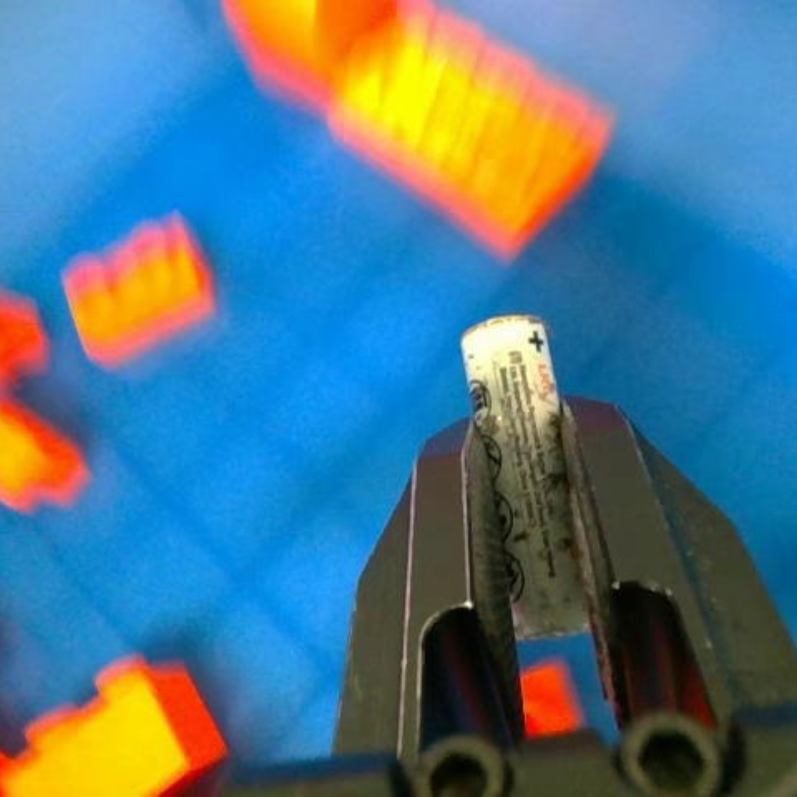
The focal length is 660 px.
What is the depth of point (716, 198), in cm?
15.5
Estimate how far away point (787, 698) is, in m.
0.055
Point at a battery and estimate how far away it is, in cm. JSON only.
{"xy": [513, 394], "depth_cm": 10.1}
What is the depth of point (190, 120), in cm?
17.6
